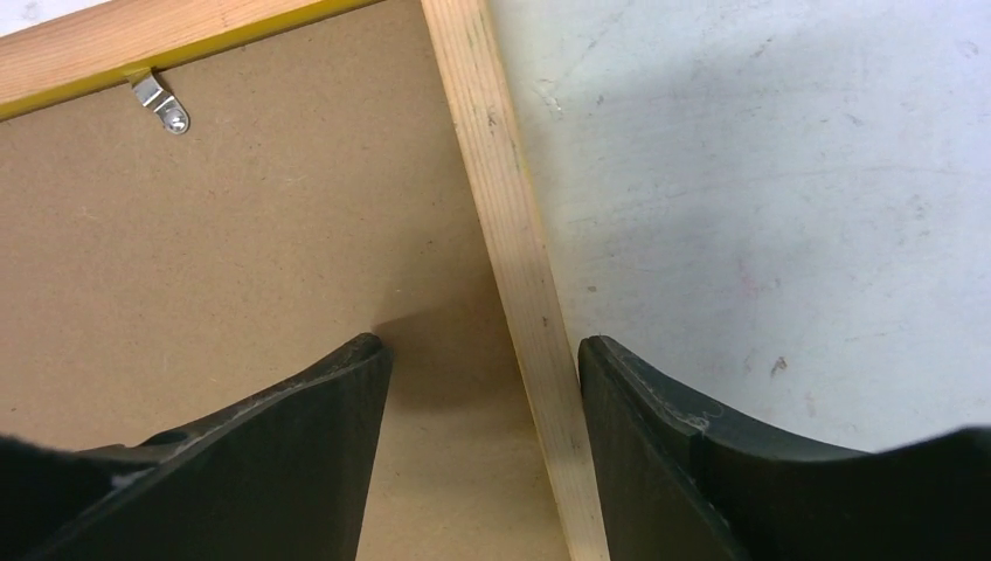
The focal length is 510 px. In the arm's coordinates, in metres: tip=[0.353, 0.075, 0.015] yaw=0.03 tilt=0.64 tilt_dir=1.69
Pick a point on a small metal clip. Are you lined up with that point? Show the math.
Small metal clip: at (156, 98)
Spot straight below the gripper: (482, 337)
Error right in the image ~ -0.091 m
Error up in the image ~ 0.070 m
Image right, in the arm's axes = (cos(yaw), sin(yaw)) = (cos(0.03), sin(0.03)) = (1.000, 0.030)
Image up, in the arm's axes = (-sin(yaw), cos(yaw)) = (-0.030, 1.000)
Move = error right * image right + error up * image up = -0.091 * (1.000, 0.030) + 0.070 * (-0.030, 1.000) = (-0.093, 0.067) m
New position = tip + move = (0.353, 0.075) + (-0.093, 0.067) = (0.260, 0.142) m
Distance to move = sqrt((-0.093)**2 + 0.067**2) = 0.115 m
Lined up (within 0.02 m)? 0.115 >= 0.02, so no
